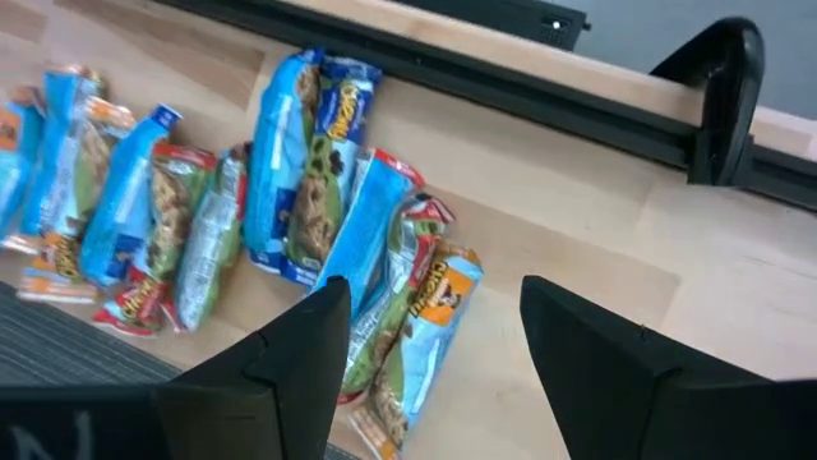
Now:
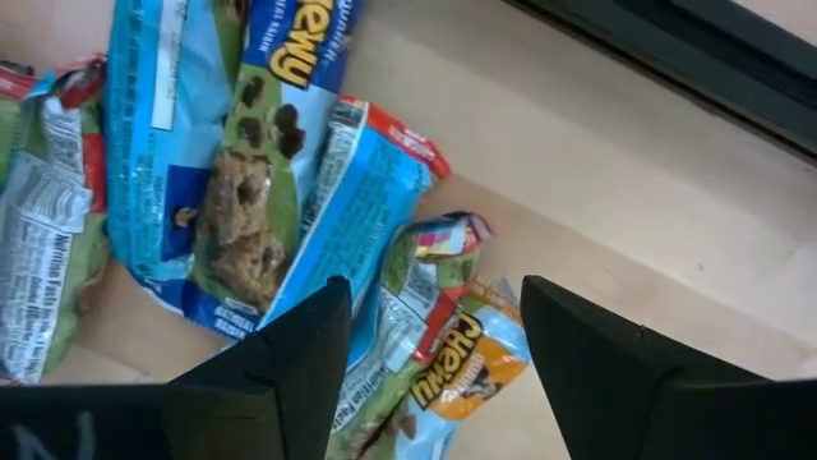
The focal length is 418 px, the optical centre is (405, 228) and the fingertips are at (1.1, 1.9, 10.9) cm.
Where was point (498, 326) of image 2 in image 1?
[456, 263]
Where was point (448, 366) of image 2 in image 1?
[429, 290]
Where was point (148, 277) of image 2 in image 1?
[262, 251]
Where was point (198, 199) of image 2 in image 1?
[290, 206]
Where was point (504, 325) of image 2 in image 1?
[460, 262]
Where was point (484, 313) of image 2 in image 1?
[448, 257]
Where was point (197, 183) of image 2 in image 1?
[290, 197]
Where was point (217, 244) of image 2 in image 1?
[300, 224]
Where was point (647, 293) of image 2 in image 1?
[557, 248]
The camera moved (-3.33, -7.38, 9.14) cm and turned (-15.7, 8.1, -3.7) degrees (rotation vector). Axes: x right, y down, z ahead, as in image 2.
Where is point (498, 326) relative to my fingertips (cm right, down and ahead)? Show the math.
In image 1: (456, 263)
Lens distortion: small
Without the rotation = (456, 263) rotated by (15.7, -8.1, 3.7) degrees = (398, 149)
Disparity in y = 149 − 326 = -177 px
Pixels from centre = 149 − 228 = -79 px
Depth = (focal length × move down − pixels from centre × move ahead) / disparity = (418 × (-7.38) − (-79) × 9.14) / (-177) = (-3084.84 − (-722.06)) / (-177) = -2362.78 / (-177) = 13.3 cm
Right of the camera = (x − centre x) × depth / focal length = (498 − 405) × 13.3 / 418 = 3.0 cm
Down from the camera = (y − centre y) × depth / focal length = (326 − 228) × 13.3 / 418 = 3.1 cm
From the fingertips = (right, down, depth) − fingertips = (3.0, 3.1, 13.3) − (1.1, 1.9, 10.9) = (1.9, 1.2, 2.4) cm
Would the fingertips close on that exact spot? no
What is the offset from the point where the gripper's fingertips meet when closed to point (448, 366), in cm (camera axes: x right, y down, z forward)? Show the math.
In image 1: (429, 290)
Lens distortion: small
Without the rotation = (429, 290) rotated by (15.7, -8.1, 3.7) degrees = (369, 174)
Disparity in y = 174 − 366 = -192 px
Pixels from centre = 174 − 228 = -54 px
Depth = (focal length × move down − pixels from centre × move ahead) / disparity = (418 × (-7.38) − (-54) × 9.14) / (-192) = (-3084.84 − (-493.56)) / (-192) = -2591.28 / (-192) = 13.5 cm
Right of the camera = (x − centre x) × depth / focal length = (448 − 405) × 13.5 / 418 = 1.4 cm
Down from the camera = (y − centre y) × depth / focal length = (366 − 228) × 13.5 / 418 = 4.5 cm
From the fingertips = (right, down, depth) − fingertips = (1.4, 4.5, 13.5) − (1.1, 1.9, 10.9) = (0.3, 2.6, 2.6) cm
Would the fingertips close on that exact spot? no
